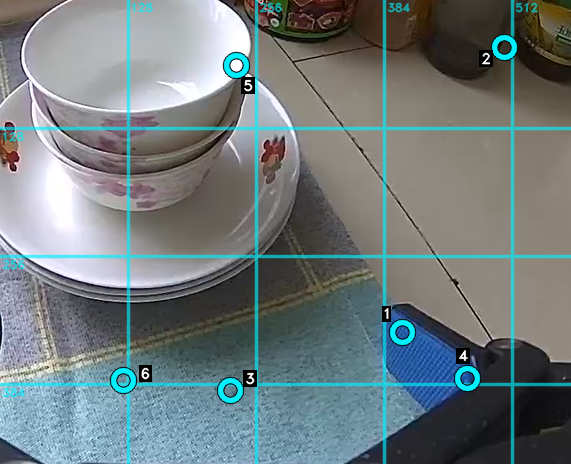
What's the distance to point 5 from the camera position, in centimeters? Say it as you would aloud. Twenty-five centimetres
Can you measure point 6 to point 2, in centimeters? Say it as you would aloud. Forty-three centimetres
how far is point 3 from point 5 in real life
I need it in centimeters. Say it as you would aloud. Fifteen centimetres
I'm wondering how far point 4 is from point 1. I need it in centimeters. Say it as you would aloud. Four centimetres
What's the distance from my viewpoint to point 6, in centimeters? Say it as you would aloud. Twenty-eight centimetres
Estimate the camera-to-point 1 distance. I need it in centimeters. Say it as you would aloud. Fourteen centimetres
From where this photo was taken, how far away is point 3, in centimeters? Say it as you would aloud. Twenty-eight centimetres
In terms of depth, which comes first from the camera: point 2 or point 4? Point 4
